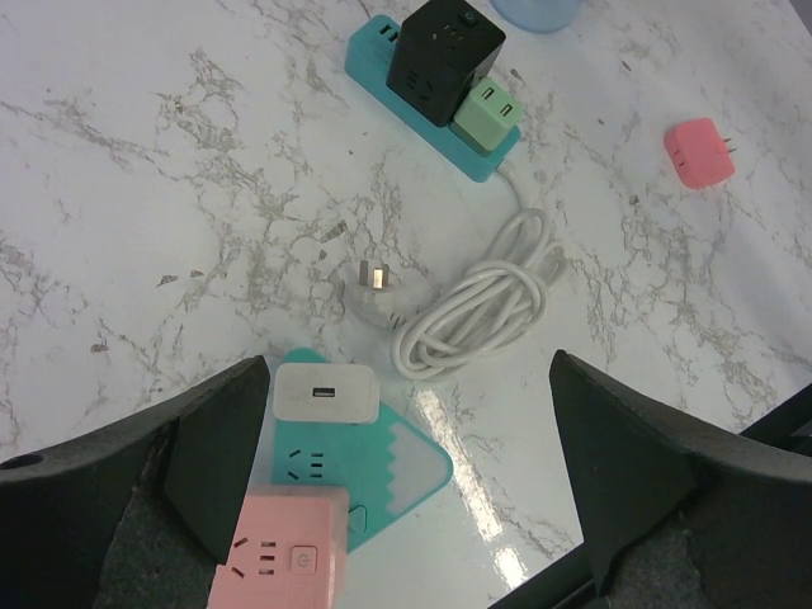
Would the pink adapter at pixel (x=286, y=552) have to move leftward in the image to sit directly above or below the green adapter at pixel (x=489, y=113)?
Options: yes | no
no
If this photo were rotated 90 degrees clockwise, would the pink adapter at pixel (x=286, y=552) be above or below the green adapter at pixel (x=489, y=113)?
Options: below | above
above
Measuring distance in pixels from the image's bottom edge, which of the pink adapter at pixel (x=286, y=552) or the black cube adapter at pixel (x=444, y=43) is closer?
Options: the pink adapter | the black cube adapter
the pink adapter
